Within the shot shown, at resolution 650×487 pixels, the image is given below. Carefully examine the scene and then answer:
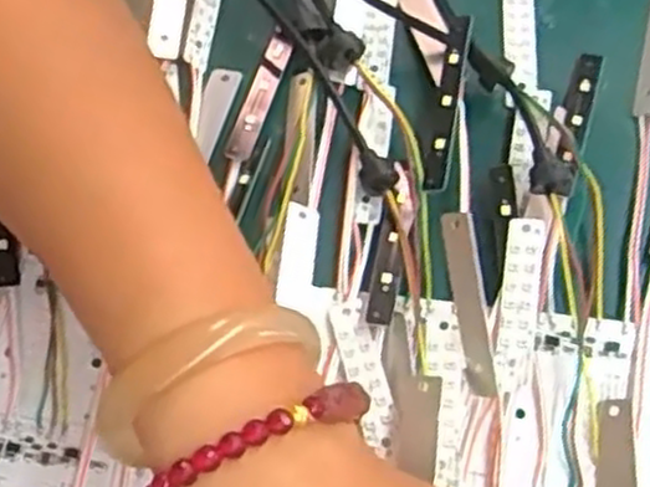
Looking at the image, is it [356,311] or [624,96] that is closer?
[356,311]

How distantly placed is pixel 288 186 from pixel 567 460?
132 mm

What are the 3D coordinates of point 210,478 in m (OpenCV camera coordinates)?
(-0.025, 0.052, 0.203)

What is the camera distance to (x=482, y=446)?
29.1 centimetres

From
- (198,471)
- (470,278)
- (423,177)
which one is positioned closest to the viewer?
(198,471)

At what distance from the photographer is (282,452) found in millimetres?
207

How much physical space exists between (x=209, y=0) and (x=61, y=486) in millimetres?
189

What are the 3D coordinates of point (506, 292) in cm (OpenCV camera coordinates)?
(6.0, 1.6, 30.1)

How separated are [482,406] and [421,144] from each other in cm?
9.5

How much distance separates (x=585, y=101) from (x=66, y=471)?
0.744 ft

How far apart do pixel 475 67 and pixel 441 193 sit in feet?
0.172

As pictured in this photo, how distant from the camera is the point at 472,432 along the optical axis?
0.293 metres

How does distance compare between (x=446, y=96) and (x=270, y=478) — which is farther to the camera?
(x=446, y=96)

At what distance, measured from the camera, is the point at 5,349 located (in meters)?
0.309

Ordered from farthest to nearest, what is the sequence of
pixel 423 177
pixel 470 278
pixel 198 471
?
pixel 423 177, pixel 470 278, pixel 198 471

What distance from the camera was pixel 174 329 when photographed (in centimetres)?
21.7

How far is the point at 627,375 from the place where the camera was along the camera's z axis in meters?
0.298

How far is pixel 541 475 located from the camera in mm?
288

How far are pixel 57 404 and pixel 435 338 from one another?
0.126 m

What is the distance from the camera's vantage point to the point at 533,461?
0.290 m

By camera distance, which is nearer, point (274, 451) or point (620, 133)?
point (274, 451)

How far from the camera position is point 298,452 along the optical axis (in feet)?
0.685

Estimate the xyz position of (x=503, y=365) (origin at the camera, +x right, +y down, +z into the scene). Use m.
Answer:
(0.058, 0.039, 0.292)
